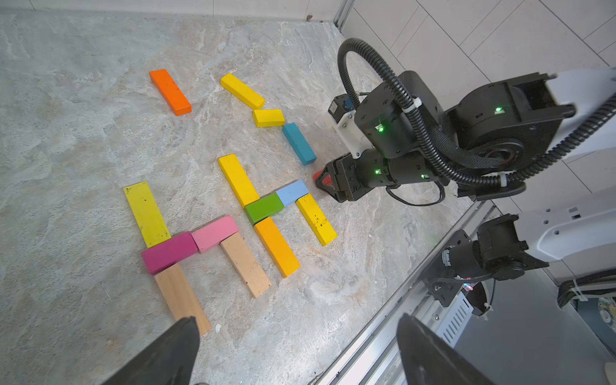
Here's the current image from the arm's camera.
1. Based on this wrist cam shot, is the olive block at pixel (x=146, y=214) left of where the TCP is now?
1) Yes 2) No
1
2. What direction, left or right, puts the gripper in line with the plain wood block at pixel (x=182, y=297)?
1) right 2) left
2
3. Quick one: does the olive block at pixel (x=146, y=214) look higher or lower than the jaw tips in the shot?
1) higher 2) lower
1
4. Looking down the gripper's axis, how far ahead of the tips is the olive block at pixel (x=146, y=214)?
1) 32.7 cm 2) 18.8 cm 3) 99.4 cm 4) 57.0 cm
2
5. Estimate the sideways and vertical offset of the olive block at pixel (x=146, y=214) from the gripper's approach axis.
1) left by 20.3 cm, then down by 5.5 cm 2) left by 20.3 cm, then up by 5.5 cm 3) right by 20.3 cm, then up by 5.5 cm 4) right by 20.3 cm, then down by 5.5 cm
1
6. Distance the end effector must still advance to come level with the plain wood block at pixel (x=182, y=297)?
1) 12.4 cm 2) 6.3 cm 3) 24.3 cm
1
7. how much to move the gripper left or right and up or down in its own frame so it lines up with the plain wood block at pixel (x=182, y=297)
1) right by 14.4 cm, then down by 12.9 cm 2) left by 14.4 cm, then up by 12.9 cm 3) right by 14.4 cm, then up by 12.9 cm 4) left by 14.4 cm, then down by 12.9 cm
4
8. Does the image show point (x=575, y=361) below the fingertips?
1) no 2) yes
2
